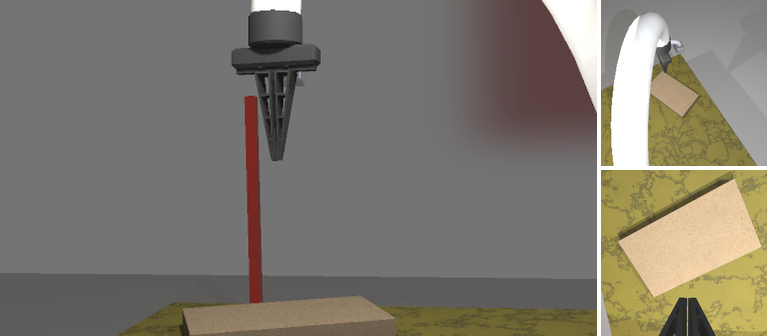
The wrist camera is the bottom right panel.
straight-line distance the surface at <605, 259> to the box at pixel <692, 239>: 20 centimeters.
the box at pixel <692, 239> distance to camera: 29 centimeters.
the surface at <749, 312> vs the surface at <696, 259> closest: The surface at <696, 259>.
closest to lens, the surface at <705, 287> or the surface at <686, 193>: The surface at <686, 193>.
the surface at <705, 287> to the surface at <651, 242> dist: 16 centimeters.
the surface at <605, 259> depth (from camera): 33 centimeters.
